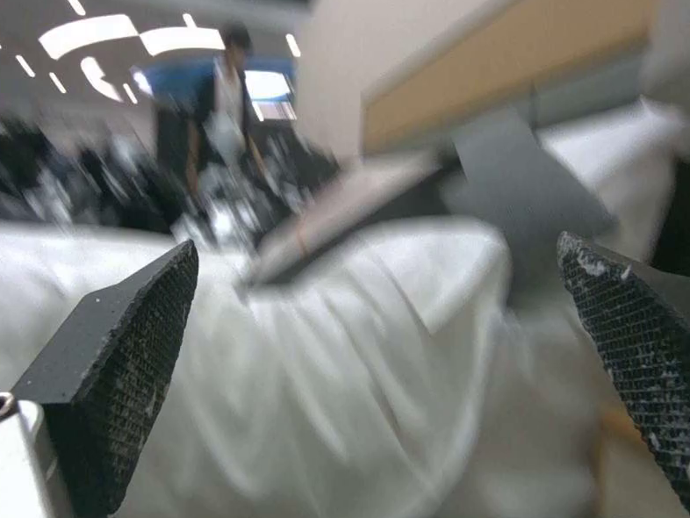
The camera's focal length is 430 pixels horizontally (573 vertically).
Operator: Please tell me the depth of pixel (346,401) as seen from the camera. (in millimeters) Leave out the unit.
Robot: 434
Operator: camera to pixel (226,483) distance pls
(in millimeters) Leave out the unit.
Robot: 416
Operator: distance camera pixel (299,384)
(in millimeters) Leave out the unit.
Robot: 433
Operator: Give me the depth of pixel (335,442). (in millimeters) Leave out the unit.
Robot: 430
